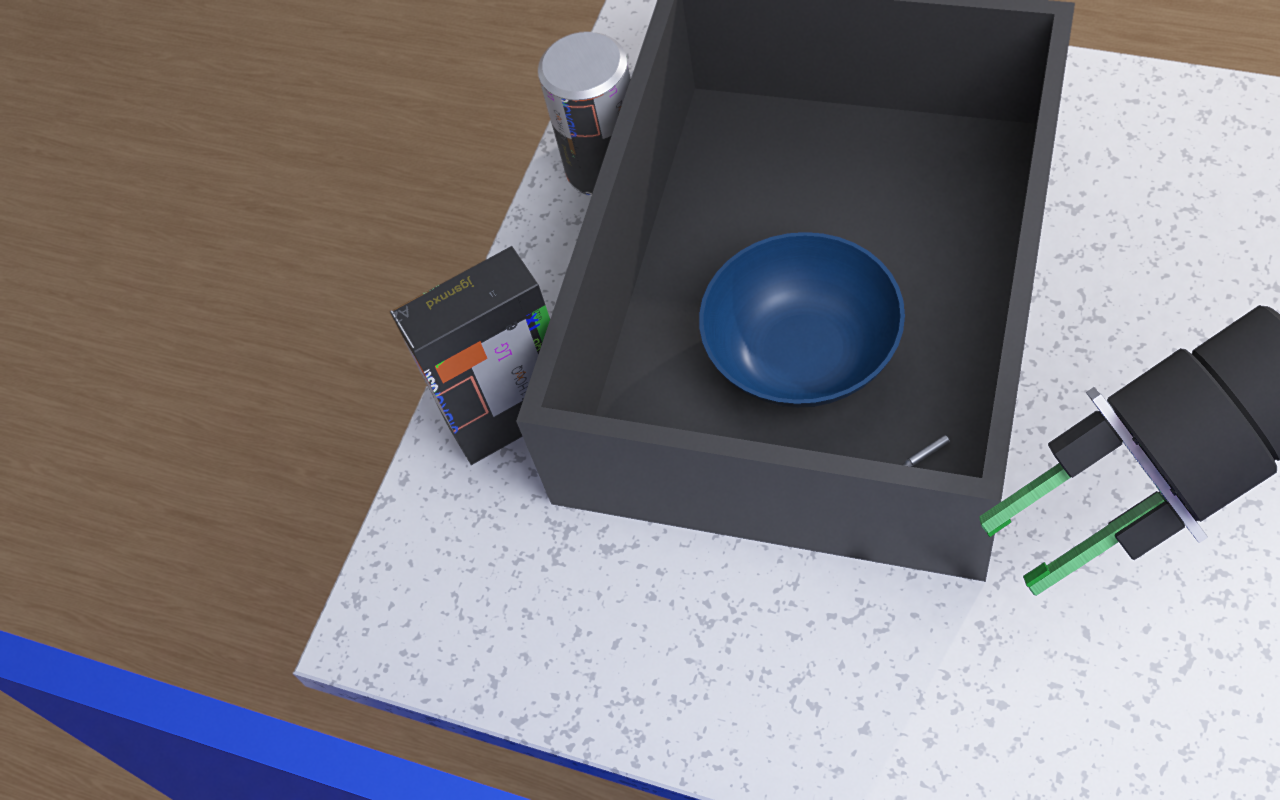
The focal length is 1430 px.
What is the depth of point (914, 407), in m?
1.002
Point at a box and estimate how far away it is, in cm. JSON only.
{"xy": [478, 348], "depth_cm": 92.8}
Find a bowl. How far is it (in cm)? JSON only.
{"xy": [802, 319], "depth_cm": 104.6}
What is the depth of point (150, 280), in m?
2.186
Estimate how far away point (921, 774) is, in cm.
87.7
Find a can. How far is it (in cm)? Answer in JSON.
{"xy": [584, 100], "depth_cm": 103.5}
